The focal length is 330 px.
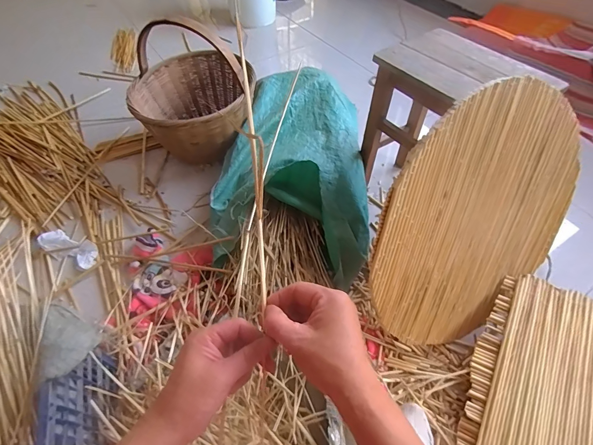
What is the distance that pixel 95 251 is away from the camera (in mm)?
979

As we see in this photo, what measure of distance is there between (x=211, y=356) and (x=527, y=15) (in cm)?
225.9

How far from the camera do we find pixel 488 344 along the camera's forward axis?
0.738 m

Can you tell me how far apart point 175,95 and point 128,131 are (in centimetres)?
24.9

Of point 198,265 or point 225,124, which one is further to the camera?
point 225,124

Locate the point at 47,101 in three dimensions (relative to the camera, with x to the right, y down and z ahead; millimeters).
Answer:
(-1133, -551, 1487)

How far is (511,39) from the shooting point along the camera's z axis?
4.862ft

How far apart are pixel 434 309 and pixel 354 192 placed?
1.185 ft

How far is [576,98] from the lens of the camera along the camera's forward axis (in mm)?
1318

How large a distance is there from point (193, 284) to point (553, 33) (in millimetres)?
2066

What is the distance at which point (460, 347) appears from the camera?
31.75 inches

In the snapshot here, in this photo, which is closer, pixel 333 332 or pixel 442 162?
pixel 333 332

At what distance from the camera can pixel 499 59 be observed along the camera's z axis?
78.9cm

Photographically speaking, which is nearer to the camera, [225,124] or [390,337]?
[390,337]

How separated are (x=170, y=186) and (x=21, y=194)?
501 mm

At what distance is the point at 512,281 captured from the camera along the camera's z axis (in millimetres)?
784

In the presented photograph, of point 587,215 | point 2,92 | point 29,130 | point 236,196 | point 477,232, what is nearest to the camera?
point 477,232

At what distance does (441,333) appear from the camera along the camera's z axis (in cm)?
76.6

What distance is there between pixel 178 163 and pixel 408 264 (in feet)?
3.135

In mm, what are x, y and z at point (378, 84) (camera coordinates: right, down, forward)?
(207, -349, 825)

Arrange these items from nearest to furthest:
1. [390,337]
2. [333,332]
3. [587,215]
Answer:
1. [333,332]
2. [390,337]
3. [587,215]

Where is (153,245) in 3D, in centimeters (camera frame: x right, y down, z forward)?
(-41.9, 6.8, 95.5)

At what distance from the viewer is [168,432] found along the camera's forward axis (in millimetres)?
272
